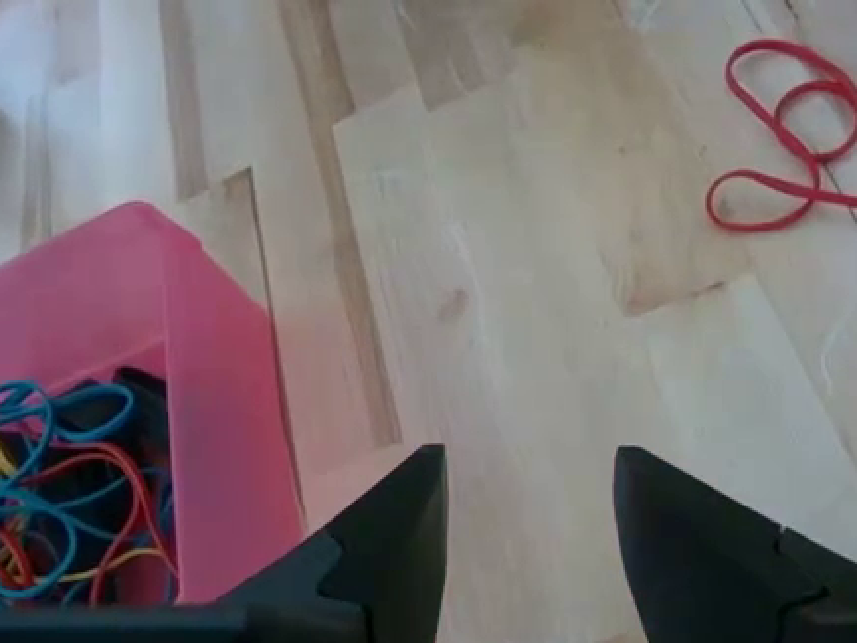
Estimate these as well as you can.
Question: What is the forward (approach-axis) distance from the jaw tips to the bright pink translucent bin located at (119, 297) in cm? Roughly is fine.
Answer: approximately 15 centimeters

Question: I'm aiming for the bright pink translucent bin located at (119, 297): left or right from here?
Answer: left

